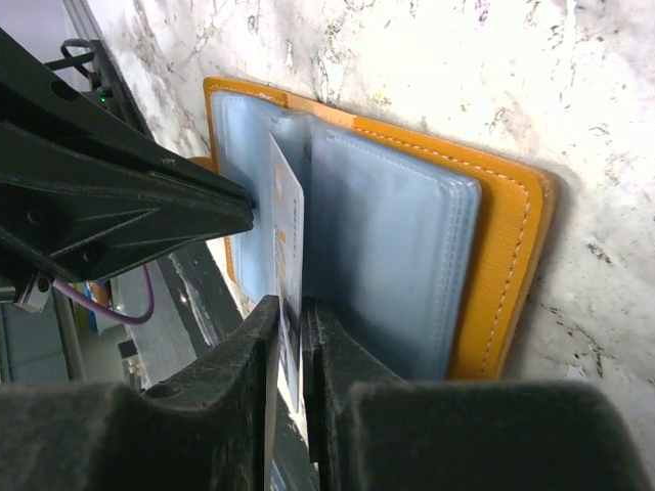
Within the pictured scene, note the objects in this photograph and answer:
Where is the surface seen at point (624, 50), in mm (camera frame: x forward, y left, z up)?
(70, -46, 30)

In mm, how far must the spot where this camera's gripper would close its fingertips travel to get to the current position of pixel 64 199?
95

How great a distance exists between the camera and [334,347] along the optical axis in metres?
0.095

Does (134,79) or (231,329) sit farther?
(134,79)

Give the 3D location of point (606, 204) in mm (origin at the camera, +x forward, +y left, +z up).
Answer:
(78, -48, 7)

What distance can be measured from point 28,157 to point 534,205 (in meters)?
0.148

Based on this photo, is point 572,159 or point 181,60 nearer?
point 572,159

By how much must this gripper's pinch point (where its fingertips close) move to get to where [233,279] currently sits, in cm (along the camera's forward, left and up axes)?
(8.4, 3.8, 0.1)

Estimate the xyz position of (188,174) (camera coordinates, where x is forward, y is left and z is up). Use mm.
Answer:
(171, 54, 28)

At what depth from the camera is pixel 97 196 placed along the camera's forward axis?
161 millimetres

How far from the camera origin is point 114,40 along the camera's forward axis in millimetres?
372

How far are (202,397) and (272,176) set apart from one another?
0.330 ft

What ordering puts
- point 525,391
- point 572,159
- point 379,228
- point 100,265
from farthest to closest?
point 100,265
point 379,228
point 572,159
point 525,391

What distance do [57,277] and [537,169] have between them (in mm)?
187

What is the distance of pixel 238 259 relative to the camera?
0.703 ft

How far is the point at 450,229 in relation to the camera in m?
0.094

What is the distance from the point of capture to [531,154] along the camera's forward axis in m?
0.087

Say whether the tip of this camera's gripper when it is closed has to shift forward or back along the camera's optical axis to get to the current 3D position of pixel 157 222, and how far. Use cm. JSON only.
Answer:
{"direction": "forward", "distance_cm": 2.7}

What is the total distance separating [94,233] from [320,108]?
0.102 metres

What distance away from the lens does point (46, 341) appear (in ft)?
5.953

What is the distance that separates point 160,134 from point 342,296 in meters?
0.236

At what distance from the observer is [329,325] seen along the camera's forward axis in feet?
0.364

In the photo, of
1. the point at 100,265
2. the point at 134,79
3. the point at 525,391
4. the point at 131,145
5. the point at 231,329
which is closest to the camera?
the point at 525,391

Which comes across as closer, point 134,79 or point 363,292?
point 363,292

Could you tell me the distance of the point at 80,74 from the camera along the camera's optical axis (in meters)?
0.443

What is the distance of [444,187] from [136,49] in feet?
0.997

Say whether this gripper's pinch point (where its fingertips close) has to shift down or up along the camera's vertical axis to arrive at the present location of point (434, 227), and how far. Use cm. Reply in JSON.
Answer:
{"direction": "up", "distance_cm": 2.3}
